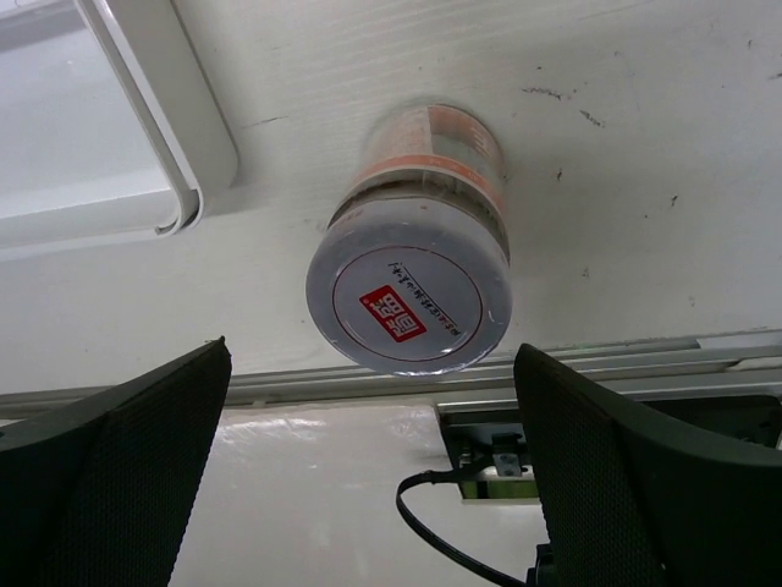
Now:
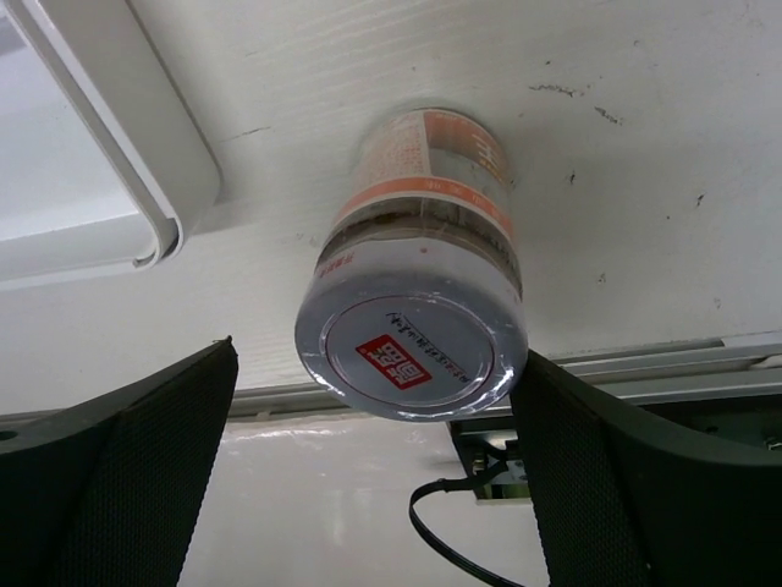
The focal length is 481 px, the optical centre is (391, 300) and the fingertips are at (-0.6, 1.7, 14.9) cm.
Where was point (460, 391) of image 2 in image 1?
[451, 345]
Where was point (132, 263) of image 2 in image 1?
[154, 230]
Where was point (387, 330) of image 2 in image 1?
[388, 280]
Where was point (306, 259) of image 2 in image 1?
[311, 245]
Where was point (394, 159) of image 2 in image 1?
[400, 142]
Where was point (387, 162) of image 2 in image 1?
[394, 144]
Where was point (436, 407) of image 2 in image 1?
[429, 361]
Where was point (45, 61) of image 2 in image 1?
[100, 40]
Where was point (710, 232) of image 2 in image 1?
[684, 232]
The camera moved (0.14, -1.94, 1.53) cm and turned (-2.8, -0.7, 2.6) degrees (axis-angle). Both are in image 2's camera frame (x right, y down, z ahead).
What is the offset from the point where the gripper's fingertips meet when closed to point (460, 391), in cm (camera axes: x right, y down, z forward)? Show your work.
Same point in image 1: (451, 345)
Lens distortion: small
With the camera's turn undone = (451, 345) rotated by (2.8, 0.7, -2.6) degrees = (458, 319)
Disparity in y = 319 − 391 = -72 px
Pixels from centre = 319 − 300 = 19 px
Depth = (focal length × move down − pixels from centre × move ahead) / disparity = (481 × (-1.94) − 19 × 1.53) / (-72) = (-933.14 − 29.07) / (-72) = -962.21 / (-72) = 13.4 cm
Right of the camera = (x − centre x) × depth / focal length = (460 − 391) × 13.4 / 481 = 1.9 cm
Down from the camera = (y − centre y) × depth / focal length = (391 − 300) × 13.4 / 481 = 2.5 cm
From the fingertips = (right, down, depth) − fingertips = (1.9, 2.5, 13.4) − (-0.6, 1.7, 14.9) = (2.5, 0.8, -1.5) cm
Between the fingers? maybe
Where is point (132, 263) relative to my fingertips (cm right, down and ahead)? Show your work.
Same point in image 1: (154, 230)
Lens distortion: small
With the camera's turn undone = (154, 230) rotated by (2.8, 0.7, -2.6) degrees = (156, 217)
Disparity in y = 217 − 263 = -46 px
Pixels from centre = 217 − 300 = -83 px
Depth = (focal length × move down − pixels from centre × move ahead) / disparity = (481 × (-1.94) − (-83) × 1.53) / (-46) = (-933.14 − (-126.99)) / (-46) = -806.15 / (-46) = 17.5 cm
Right of the camera = (x − centre x) × depth / focal length = (132 − 391) × 17.5 / 481 = -9.4 cm
Down from the camera = (y − centre y) × depth / focal length = (263 − 300) × 17.5 / 481 = -1.3 cm
From the fingertips = (right, down, depth) − fingertips = (-9.4, -1.3, 17.5) − (-0.6, 1.7, 14.9) = (-8.8, -3.0, 2.6) cm
Between the fingers? no
